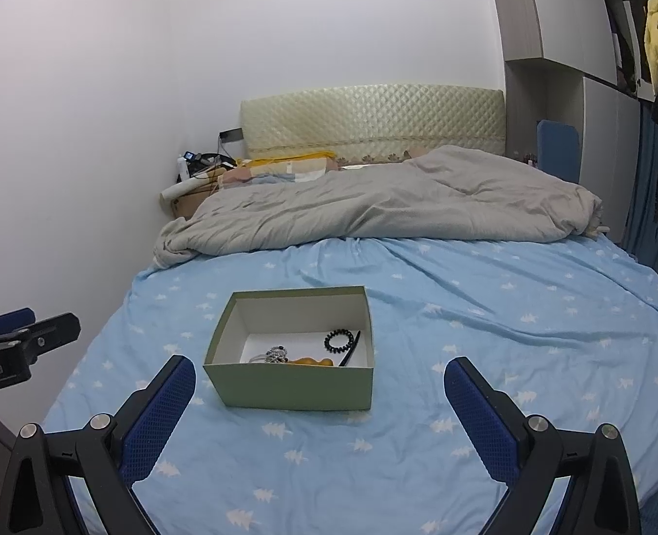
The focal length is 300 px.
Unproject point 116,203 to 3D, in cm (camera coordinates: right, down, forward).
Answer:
(-105.1, -32.3, 119.2)

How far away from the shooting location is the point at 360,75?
1.645m

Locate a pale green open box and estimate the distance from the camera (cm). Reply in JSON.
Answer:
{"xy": [300, 388], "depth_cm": 40.1}

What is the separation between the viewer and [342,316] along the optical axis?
55.4 cm

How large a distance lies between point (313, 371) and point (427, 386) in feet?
0.661

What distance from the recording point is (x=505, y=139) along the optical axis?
1.674 meters

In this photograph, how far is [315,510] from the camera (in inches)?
11.15

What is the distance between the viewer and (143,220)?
1.424 m

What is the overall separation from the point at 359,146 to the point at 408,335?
1544 mm

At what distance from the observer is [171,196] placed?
5.179 ft

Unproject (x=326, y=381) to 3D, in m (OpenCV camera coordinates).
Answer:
(-0.002, 0.156, 0.389)

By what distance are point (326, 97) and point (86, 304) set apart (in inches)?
69.04

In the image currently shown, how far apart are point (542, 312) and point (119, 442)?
2.372 feet

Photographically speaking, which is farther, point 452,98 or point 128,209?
point 452,98

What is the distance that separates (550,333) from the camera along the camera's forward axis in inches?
18.61

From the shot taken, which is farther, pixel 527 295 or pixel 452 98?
pixel 452 98

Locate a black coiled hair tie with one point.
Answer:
(337, 340)

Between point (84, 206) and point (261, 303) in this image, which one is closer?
point (261, 303)

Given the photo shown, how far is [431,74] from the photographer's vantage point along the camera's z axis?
1592 millimetres
